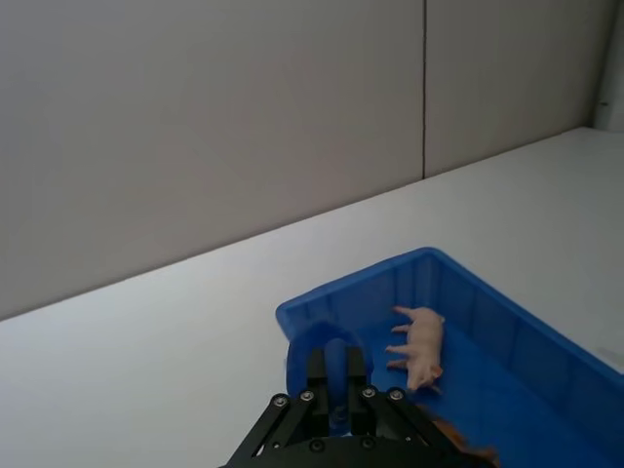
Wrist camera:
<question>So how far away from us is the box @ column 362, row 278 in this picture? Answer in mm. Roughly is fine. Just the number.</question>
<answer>362</answer>
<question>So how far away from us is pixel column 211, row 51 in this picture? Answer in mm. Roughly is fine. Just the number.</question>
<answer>468</answer>
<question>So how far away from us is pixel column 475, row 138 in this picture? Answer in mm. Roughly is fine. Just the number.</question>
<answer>713</answer>
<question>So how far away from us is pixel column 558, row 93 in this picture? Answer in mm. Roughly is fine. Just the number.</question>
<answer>749</answer>
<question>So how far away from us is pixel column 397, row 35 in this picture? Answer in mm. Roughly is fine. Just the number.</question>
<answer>562</answer>
